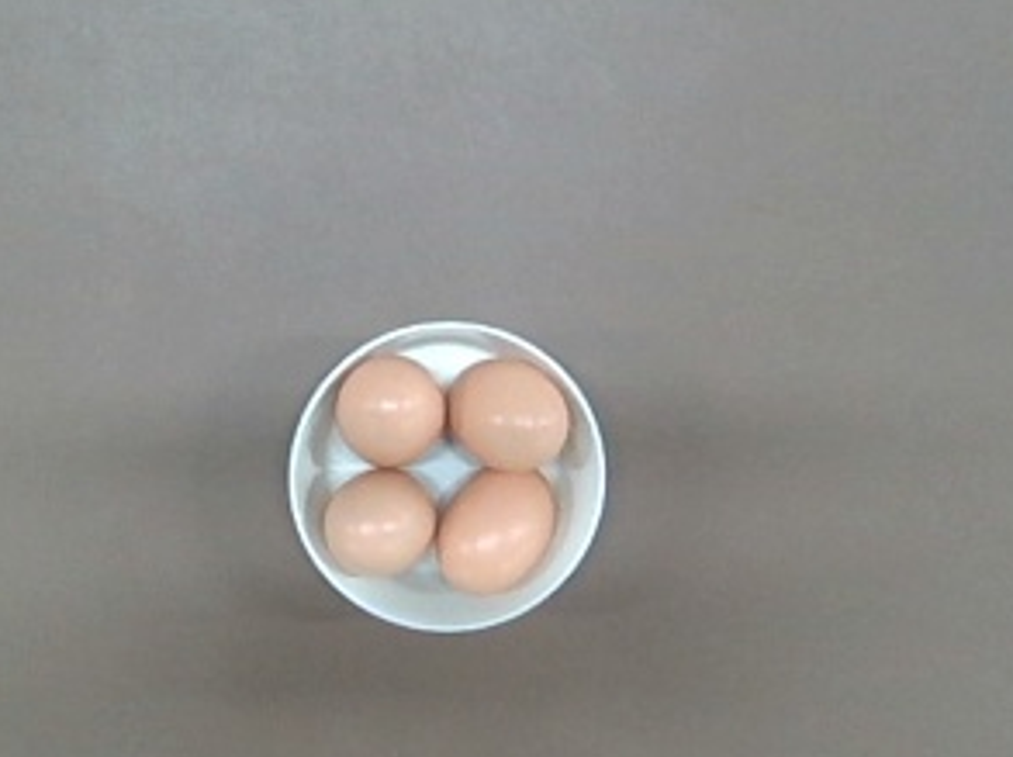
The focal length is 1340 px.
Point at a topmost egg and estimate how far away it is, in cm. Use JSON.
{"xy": [385, 402], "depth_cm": 49.6}
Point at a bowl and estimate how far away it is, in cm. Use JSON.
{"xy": [416, 596], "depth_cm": 52.0}
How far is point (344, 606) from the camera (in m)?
0.558
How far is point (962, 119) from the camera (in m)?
0.540
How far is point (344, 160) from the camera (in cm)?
53.6
